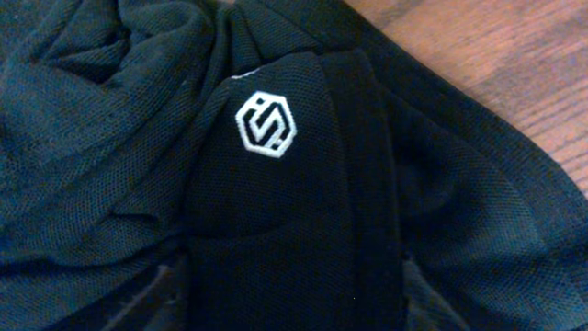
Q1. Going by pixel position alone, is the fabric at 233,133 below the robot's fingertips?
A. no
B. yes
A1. A. no

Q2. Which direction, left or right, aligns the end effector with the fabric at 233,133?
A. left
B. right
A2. A. left

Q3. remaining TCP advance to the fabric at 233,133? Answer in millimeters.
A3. 11 millimeters.

